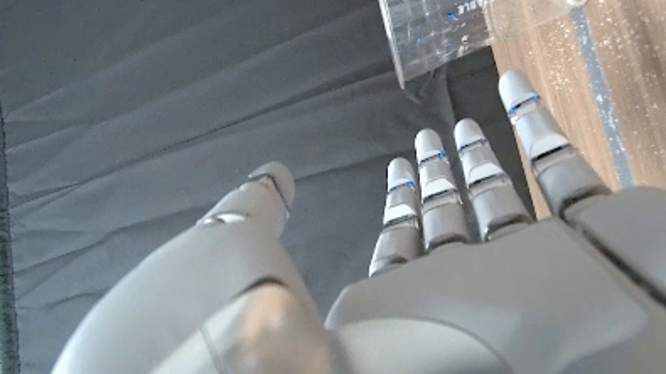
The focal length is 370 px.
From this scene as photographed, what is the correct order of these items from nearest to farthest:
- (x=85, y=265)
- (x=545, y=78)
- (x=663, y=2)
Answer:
(x=663, y=2) < (x=545, y=78) < (x=85, y=265)

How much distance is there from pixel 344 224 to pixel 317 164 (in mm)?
89

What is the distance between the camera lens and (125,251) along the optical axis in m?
0.634

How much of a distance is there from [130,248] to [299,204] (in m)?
0.279

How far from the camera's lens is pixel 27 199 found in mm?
697

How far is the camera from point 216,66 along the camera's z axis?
603 millimetres

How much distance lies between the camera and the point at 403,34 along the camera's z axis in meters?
0.202

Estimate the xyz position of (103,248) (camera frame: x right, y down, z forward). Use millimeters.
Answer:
(-352, 85, 646)

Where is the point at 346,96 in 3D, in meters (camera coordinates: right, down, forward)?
(0.022, -0.122, 0.539)

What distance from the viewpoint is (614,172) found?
0.229 metres

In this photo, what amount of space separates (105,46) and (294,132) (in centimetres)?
37.1

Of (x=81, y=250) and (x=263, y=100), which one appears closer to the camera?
(x=263, y=100)

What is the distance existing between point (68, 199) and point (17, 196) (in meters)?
0.102

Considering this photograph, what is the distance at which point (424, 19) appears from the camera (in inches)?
7.81

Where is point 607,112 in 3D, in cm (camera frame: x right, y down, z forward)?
(17.5, -4.4, 21.6)

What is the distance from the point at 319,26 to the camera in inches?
21.83

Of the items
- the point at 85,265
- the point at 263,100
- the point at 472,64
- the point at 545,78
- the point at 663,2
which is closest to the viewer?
the point at 663,2

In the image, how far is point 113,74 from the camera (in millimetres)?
661

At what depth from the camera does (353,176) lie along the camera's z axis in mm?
533

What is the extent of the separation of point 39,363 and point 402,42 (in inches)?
29.33

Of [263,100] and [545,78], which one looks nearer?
[545,78]

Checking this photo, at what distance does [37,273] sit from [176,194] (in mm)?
268
